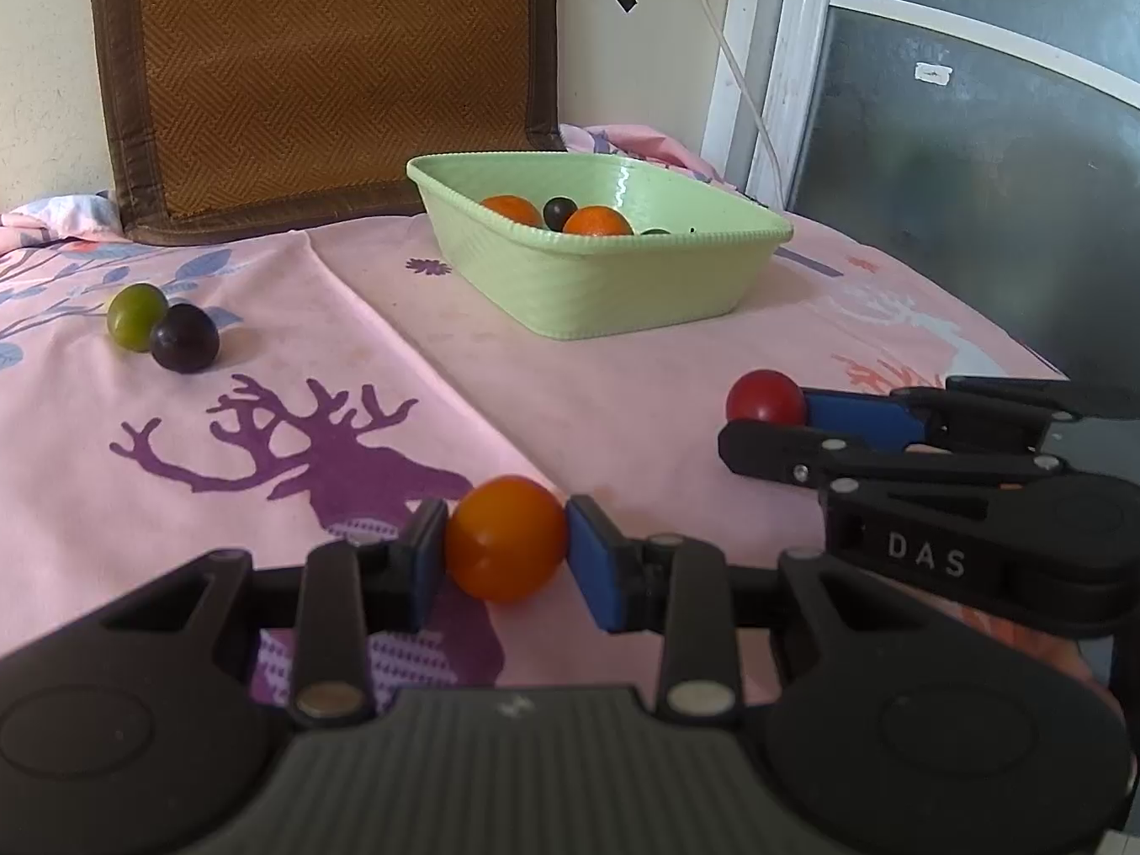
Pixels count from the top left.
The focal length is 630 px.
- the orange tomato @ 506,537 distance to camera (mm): 139
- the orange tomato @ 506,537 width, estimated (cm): 3.1
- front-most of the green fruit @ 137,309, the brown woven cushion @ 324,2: green fruit
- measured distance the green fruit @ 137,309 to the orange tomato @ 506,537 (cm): 18.8
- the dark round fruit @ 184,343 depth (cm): 21.9
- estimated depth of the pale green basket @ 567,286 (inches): 10.2
